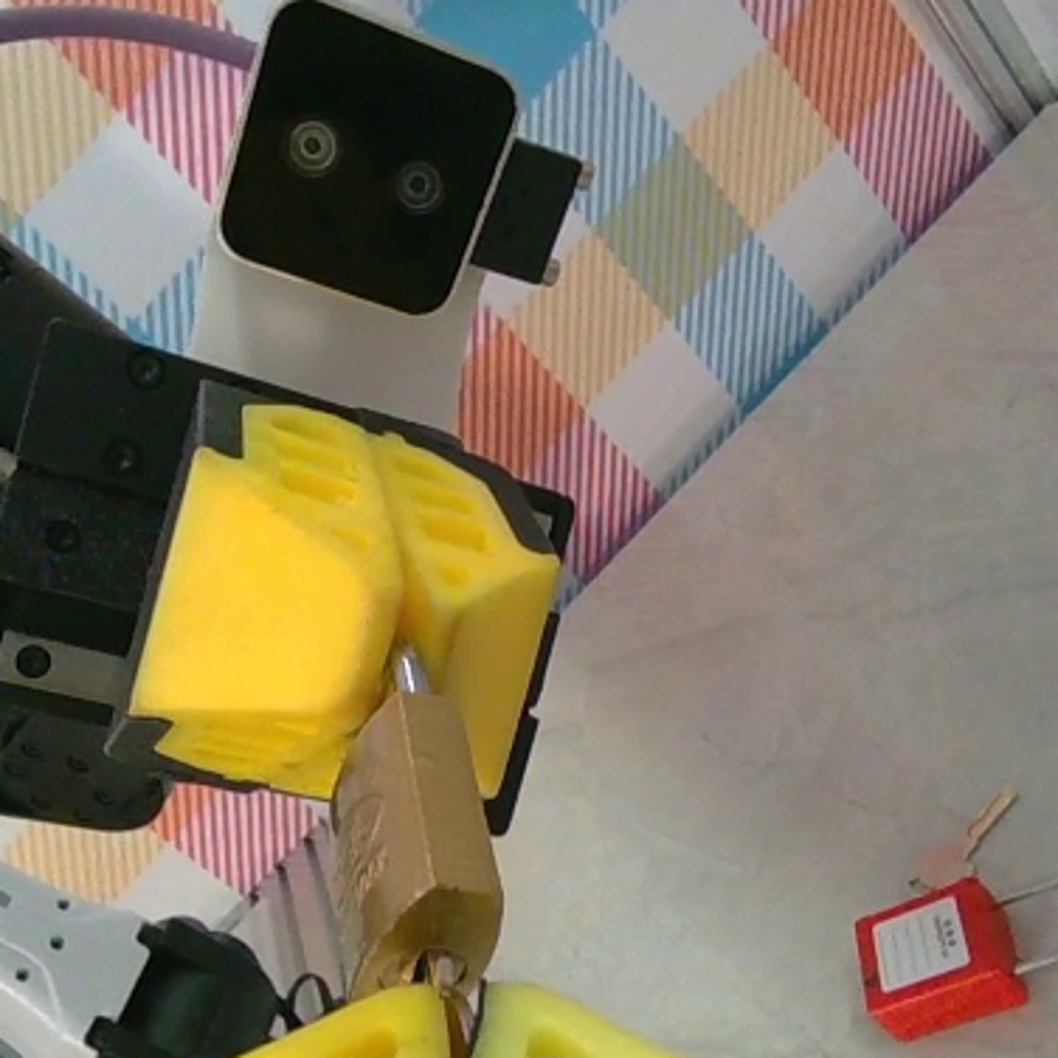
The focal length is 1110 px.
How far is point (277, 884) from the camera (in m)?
0.810
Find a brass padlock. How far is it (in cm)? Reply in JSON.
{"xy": [415, 879], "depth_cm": 9.2}
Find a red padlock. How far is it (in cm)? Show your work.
Location: (941, 963)
Opposite edges: (980, 885), (1019, 1003)
Size in the image = √((1019 − 980)² + (1003 − 885)²) = 124 px
True size ≈ 3.8 cm
Distance = focal length × true size ÷ size in the image = 1110 × 3.8 ÷ 124 = 34.0 cm
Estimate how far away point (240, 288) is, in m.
0.188
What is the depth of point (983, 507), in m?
0.519
